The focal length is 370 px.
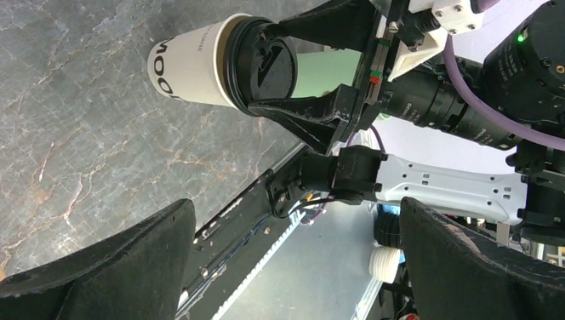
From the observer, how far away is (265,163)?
56.0 centimetres

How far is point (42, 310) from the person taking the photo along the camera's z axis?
2.48 inches

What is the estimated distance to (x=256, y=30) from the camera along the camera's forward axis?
314 mm

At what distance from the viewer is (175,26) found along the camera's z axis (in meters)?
0.407

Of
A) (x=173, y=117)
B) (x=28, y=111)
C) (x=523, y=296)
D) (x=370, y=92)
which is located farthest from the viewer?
(x=173, y=117)

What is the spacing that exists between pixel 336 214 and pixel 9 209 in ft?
1.918

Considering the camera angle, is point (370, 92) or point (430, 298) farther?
point (370, 92)

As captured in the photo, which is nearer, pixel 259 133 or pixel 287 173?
pixel 259 133

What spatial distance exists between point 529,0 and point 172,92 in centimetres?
60.7

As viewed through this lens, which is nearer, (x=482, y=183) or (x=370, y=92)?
(x=370, y=92)

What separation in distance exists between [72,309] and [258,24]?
288 millimetres

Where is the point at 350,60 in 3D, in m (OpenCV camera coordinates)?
(0.099, -0.144, 0.524)

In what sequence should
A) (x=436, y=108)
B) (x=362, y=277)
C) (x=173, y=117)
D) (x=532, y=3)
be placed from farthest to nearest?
1. (x=362, y=277)
2. (x=532, y=3)
3. (x=173, y=117)
4. (x=436, y=108)

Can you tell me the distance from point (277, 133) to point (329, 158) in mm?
95

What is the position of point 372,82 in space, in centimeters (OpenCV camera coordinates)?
(5.7, -4.8, 22.8)

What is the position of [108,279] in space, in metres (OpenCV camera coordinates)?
(-0.039, 0.027, 0.083)

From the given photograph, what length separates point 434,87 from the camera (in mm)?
250

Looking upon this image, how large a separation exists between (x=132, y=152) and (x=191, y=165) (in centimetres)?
7.9

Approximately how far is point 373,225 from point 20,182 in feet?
2.675

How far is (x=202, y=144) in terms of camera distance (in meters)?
0.454

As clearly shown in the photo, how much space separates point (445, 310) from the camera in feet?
0.328

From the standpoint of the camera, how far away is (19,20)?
289 mm

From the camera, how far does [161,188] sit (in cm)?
41.0
